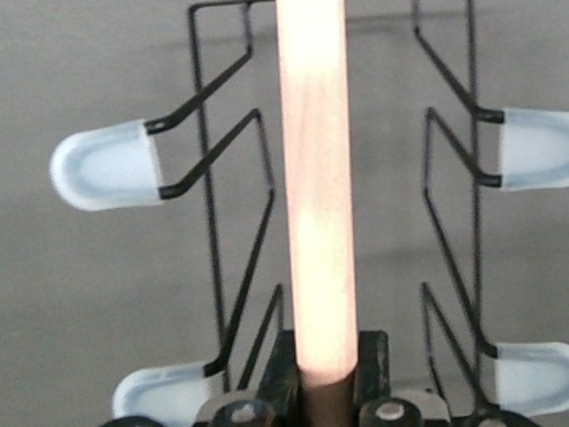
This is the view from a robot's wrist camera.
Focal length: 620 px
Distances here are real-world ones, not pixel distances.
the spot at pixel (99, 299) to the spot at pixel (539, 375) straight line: 31.7 centimeters.
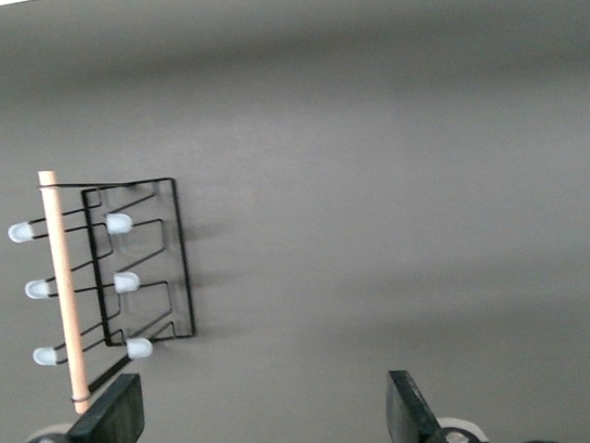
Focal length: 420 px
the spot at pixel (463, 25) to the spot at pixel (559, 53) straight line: 12.5 centimeters.
